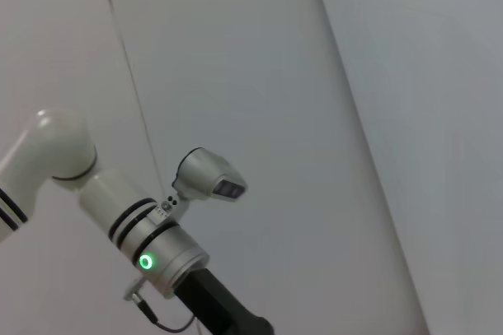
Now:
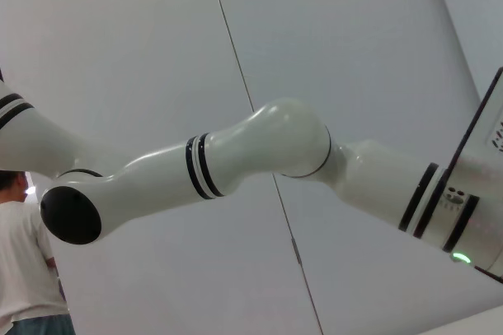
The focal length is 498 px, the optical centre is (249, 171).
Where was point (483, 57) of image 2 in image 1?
[371, 113]
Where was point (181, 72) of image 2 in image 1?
[74, 112]
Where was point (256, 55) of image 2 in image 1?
[155, 98]
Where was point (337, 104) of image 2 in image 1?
[236, 151]
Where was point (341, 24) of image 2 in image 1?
[241, 73]
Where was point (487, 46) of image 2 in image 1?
[375, 103]
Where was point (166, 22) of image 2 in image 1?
[60, 59]
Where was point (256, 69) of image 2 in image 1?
[154, 112]
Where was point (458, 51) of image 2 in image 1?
[350, 106]
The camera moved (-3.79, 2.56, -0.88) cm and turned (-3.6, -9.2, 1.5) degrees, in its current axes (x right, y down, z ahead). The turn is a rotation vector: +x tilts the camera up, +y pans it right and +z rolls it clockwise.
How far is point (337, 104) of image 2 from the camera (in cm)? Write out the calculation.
Match in image 1: (236, 151)
Lens distortion: small
Without the rotation = (236, 151) rotated by (3.6, 9.2, -1.5) degrees = (316, 118)
Disparity in x = 316 - 337 = -21 px
Pixels from centre = 316 - 249 = 67 px
Depth = (focal length * move right - pixels from centre * move ahead) / disparity = (498 * (-3.79) - 67 * (-0.88)) / (-21) = (-1887.42 - (-58.96)) / (-21) = -1828.46 / (-21) = 87.1 cm
